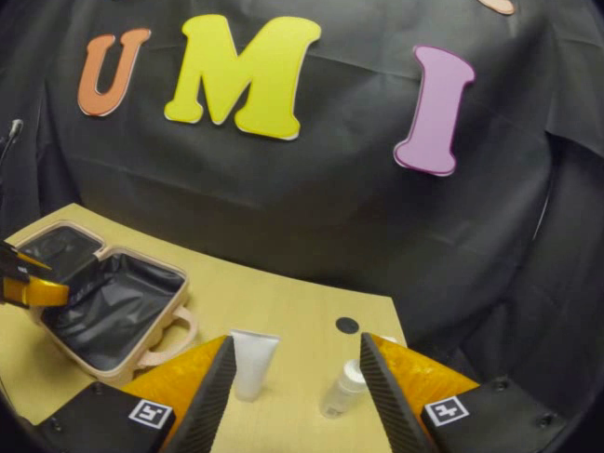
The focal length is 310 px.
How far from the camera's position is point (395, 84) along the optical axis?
591mm

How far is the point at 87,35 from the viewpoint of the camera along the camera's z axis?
0.621m

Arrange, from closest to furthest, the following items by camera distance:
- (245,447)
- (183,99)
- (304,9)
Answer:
(245,447)
(304,9)
(183,99)

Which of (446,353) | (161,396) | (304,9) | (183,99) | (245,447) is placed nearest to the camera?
(161,396)

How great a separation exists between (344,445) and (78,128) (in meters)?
1.152

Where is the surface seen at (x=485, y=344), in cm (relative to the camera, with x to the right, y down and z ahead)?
(62.1, 44.4, 82.0)

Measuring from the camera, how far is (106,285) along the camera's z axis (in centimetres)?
55.3

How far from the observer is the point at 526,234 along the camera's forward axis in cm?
73.1

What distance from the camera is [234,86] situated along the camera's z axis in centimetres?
64.9

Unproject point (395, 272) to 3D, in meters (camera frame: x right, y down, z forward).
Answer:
(0.249, 0.135, 0.782)

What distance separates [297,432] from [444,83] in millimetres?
825

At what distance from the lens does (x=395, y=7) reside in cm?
53.1

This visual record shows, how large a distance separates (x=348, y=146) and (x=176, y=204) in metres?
0.477

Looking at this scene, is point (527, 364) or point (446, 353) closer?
point (527, 364)

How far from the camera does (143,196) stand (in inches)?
31.05

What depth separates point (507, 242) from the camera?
2.384 ft

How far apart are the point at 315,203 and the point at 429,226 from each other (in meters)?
0.294

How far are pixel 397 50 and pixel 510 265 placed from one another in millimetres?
742

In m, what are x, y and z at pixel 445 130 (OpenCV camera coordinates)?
(0.329, -0.250, 0.616)

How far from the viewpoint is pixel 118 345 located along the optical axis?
1.358 feet

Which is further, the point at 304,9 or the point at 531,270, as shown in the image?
the point at 531,270

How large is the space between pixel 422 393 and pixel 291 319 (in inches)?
22.83

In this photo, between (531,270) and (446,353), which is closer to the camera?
(531,270)
